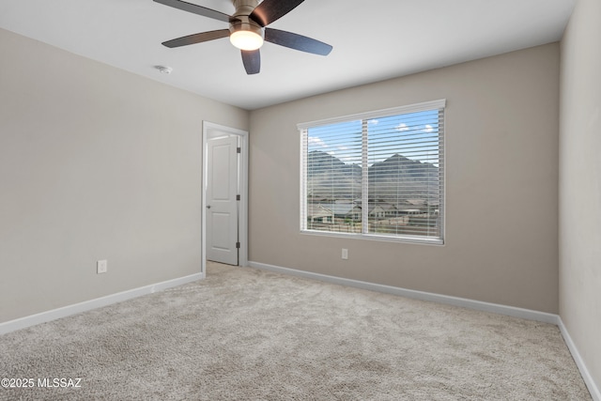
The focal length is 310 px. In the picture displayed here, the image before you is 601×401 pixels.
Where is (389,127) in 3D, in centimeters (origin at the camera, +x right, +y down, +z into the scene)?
(104, -86, 362)

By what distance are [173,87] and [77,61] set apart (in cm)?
103

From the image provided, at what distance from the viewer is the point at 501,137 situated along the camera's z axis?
2912 millimetres

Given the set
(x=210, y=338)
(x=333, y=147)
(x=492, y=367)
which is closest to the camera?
(x=492, y=367)

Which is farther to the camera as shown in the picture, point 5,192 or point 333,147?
point 333,147

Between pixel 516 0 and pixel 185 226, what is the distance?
3.92 meters

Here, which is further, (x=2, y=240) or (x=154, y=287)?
(x=154, y=287)

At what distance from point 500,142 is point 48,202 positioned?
13.7ft

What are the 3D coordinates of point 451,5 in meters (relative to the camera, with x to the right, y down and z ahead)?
(1.07, -1.38, 2.19)

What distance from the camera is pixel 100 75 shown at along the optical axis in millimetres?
3135

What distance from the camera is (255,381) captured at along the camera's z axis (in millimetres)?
1854

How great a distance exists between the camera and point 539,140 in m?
2.75

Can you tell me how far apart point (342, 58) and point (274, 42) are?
101 centimetres

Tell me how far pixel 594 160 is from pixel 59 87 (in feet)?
13.5

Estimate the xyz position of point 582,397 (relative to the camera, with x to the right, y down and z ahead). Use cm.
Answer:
(158, 111, 174)

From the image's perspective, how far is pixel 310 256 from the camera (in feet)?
14.0

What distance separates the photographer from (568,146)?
236 cm

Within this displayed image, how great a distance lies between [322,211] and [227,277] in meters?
1.58

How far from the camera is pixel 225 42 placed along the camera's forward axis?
2.71 meters

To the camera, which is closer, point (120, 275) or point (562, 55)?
point (562, 55)

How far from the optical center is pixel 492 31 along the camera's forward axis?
2525 millimetres

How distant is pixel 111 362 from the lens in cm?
206

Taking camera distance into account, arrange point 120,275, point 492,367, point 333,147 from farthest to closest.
point 333,147 > point 120,275 > point 492,367
